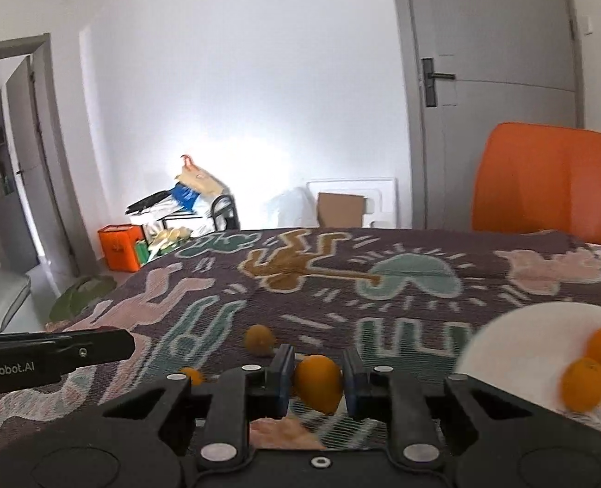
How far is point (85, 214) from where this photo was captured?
7.726ft

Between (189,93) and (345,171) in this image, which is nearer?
(345,171)

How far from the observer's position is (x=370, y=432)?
195 millimetres

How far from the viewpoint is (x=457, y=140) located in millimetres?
1450

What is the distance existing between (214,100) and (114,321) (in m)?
1.73

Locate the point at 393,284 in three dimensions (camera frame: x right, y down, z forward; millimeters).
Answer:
(100, 43, 359)

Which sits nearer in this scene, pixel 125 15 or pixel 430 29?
pixel 430 29

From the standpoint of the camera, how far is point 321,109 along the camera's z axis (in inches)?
64.38

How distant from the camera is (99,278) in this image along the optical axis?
7.876 feet

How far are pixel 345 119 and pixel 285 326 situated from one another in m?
1.49

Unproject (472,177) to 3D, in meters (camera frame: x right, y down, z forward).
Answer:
(0.812, -0.332, 1.486)

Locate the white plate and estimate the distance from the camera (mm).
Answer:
(520, 335), 211 mm

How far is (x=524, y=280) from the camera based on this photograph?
1.031 ft

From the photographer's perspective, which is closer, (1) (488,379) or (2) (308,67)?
(1) (488,379)

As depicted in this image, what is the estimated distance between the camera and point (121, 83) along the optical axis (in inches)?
77.77

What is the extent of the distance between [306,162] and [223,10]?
1021mm

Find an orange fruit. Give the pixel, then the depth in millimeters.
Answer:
(319, 381), 110 millimeters

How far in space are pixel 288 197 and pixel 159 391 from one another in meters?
1.64

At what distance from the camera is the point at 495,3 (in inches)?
43.54
